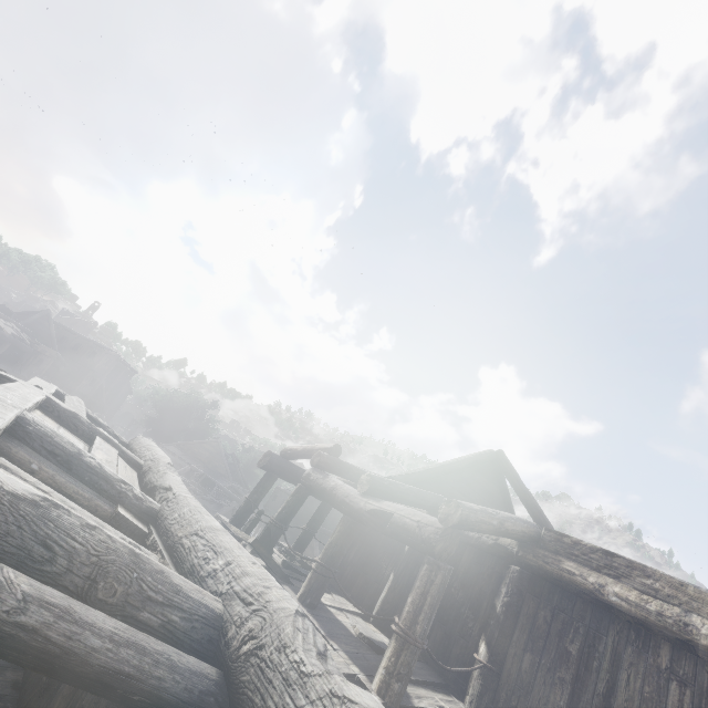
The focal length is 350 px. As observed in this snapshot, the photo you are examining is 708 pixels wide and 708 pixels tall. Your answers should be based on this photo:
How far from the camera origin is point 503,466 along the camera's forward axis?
13266mm

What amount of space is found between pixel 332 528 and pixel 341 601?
121ft

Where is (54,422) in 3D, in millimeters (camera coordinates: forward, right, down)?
(5012, -4236, 963)

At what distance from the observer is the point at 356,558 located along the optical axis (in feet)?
29.9

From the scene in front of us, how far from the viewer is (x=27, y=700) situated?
13.7 feet

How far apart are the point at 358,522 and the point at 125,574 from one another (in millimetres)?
5450

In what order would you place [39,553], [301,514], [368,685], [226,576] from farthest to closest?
1. [301,514]
2. [368,685]
3. [226,576]
4. [39,553]

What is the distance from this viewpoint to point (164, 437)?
5144 cm

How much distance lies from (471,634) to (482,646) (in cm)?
29

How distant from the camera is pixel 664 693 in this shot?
4.51 m

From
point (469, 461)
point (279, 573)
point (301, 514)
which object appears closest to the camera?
point (279, 573)

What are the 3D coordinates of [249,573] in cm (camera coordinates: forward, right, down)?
(264, -78, 164)

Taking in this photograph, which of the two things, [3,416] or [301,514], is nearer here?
[3,416]

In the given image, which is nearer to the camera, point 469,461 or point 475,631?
point 475,631

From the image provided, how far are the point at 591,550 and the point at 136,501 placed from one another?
6871 mm

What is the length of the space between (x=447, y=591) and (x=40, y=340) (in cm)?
4692

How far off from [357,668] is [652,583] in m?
4.47

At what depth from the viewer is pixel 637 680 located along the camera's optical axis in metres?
4.70

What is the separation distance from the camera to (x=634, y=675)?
15.6 ft

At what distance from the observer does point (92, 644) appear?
1.63 m

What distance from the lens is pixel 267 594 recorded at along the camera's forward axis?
94.1 inches

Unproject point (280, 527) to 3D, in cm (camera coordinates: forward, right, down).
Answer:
(852, -177, 416)

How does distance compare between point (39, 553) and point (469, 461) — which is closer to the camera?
point (39, 553)
